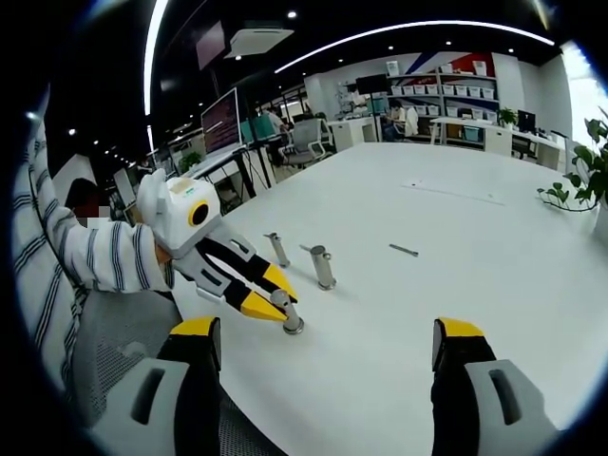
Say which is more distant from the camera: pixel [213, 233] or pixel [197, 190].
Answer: Looks like pixel [213, 233].
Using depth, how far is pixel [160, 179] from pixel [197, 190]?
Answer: Straight line: 4.3 cm.
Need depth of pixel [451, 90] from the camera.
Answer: Pixel [451, 90] sits about 293.4 cm away.
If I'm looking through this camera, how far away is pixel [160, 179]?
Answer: 14.2 cm from the camera.
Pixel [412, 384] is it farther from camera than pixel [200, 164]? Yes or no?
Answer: No.
